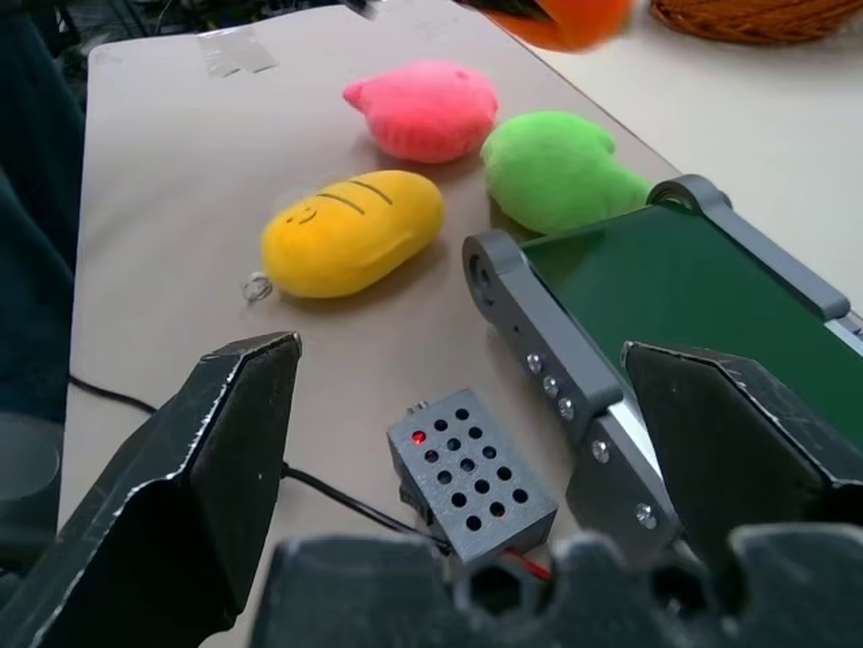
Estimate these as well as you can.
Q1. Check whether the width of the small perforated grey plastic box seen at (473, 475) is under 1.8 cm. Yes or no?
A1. no

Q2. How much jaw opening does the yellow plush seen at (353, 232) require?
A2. 5.9 cm

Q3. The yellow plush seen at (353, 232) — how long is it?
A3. 10.5 cm

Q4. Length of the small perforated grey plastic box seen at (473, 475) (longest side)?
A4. 6.2 cm

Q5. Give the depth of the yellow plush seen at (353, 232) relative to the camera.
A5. 26.7 cm

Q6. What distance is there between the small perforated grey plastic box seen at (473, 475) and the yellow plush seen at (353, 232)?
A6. 13.5 cm

